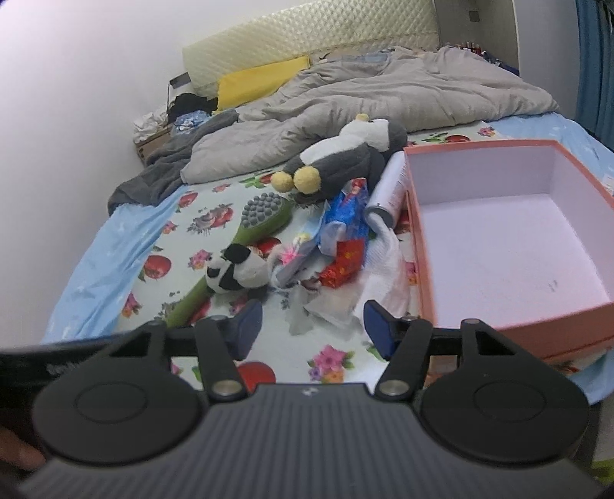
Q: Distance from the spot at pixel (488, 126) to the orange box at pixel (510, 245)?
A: 47.4 cm or so.
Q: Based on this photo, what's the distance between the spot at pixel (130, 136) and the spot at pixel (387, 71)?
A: They're about 170.2 cm apart.
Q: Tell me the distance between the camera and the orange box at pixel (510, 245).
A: I'd say 37.1 cm.
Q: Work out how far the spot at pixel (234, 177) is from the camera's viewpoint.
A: It's about 79.0 cm away.
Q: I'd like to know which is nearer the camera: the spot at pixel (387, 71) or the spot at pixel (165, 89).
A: The spot at pixel (387, 71) is nearer.
